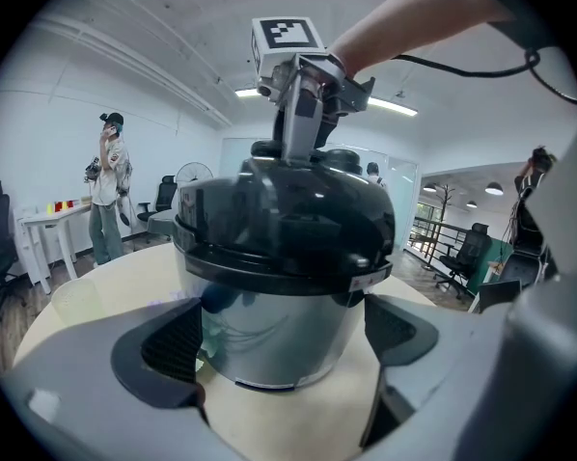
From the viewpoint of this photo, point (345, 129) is 3.248 m away.
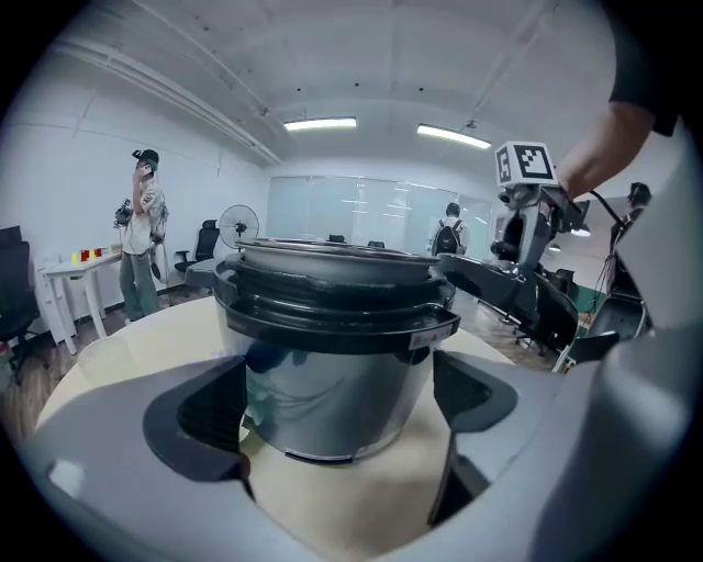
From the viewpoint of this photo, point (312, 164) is 3.575 m away.
